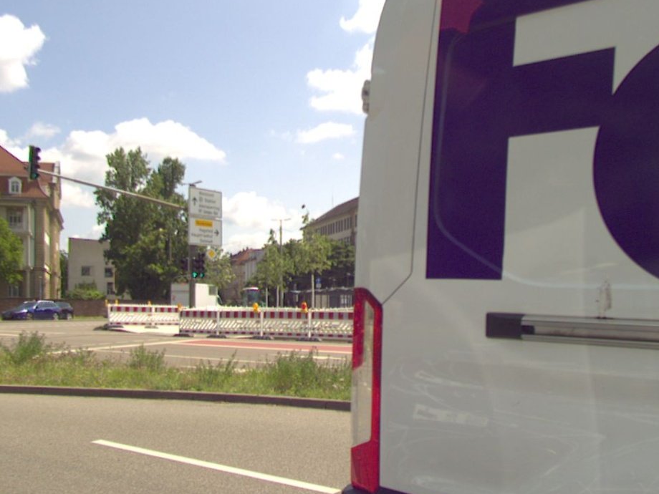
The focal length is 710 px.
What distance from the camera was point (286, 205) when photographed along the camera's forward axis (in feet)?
7.60

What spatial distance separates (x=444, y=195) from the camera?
81.9 inches

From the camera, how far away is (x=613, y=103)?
181 centimetres

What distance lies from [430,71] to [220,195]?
29.5 metres

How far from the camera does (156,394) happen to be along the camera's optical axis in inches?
386

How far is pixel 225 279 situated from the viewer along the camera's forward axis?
4578cm

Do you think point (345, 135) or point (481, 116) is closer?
point (481, 116)

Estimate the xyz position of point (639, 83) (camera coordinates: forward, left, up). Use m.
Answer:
(1.77, -0.74, 0.38)

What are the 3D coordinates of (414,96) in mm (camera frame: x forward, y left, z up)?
(2138, -248, 427)

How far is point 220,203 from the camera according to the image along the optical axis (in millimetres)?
31063

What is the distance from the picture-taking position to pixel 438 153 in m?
2.13

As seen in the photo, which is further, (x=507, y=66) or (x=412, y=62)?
(x=412, y=62)

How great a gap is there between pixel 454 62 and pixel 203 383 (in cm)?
905

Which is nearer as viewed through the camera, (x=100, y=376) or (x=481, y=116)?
(x=481, y=116)

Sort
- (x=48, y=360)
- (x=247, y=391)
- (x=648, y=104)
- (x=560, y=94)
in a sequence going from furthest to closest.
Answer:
1. (x=48, y=360)
2. (x=247, y=391)
3. (x=560, y=94)
4. (x=648, y=104)

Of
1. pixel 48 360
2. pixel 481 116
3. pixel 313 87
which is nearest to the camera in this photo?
pixel 481 116

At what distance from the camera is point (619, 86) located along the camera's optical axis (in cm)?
181

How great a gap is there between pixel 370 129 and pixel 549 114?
1.79 feet

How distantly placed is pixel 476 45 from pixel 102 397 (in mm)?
9128

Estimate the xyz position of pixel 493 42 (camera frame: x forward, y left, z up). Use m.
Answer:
(2.01, -0.45, 0.54)

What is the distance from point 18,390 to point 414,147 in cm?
996

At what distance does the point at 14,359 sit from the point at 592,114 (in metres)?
13.9

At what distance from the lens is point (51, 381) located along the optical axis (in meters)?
10.9
